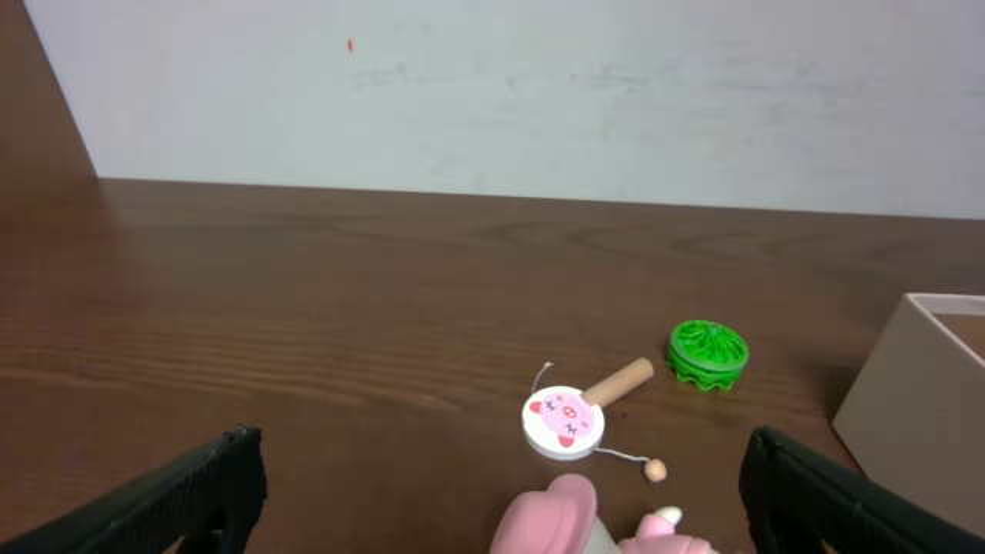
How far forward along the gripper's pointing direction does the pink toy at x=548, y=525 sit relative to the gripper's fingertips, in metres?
0.07m

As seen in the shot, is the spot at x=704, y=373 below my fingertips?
no

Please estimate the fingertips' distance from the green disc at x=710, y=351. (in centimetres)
29cm

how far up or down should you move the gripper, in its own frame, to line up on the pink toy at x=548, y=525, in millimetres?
106mm down

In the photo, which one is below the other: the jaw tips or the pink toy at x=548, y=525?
the pink toy at x=548, y=525

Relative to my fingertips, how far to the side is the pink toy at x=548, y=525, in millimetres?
21mm right

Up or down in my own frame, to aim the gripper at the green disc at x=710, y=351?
down

